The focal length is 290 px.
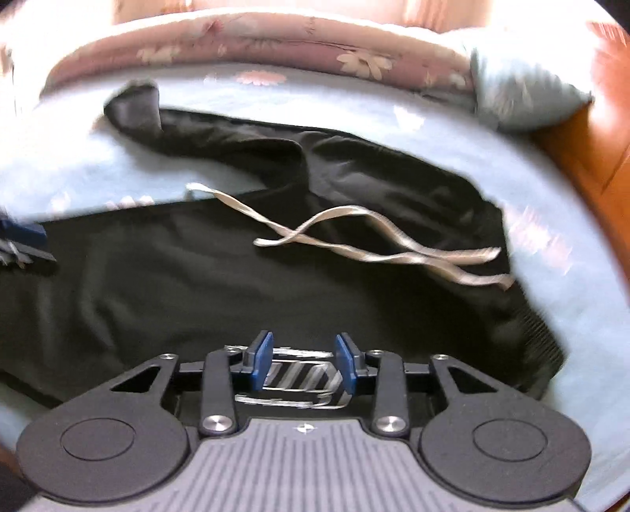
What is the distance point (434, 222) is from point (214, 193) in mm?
235

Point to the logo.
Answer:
(303, 378)

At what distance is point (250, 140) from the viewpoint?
1.092 ft

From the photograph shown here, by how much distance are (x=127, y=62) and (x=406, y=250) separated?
112.9 centimetres

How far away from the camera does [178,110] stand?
0.45m

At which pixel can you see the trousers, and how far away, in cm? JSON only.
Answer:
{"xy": [157, 284], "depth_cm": 23.0}

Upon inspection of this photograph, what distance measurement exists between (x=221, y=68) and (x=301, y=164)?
2.211 feet

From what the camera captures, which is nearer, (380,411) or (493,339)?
(380,411)

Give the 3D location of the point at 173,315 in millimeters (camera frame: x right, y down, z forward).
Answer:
(-109, 34, 215)

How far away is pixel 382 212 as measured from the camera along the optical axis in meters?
0.29

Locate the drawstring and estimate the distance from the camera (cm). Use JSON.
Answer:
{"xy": [354, 236], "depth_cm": 26.7}

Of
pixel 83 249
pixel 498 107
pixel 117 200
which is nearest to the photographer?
pixel 83 249

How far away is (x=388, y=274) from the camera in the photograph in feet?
0.82

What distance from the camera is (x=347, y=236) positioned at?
26.8 cm

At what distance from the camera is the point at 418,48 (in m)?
0.65

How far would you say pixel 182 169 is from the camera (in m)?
0.35

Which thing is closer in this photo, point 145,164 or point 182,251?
point 182,251

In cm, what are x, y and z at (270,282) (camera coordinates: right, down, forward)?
(-3.3, 0.9, 24.4)

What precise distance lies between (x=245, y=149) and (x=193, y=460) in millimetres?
359

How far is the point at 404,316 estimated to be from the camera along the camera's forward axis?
0.23 m
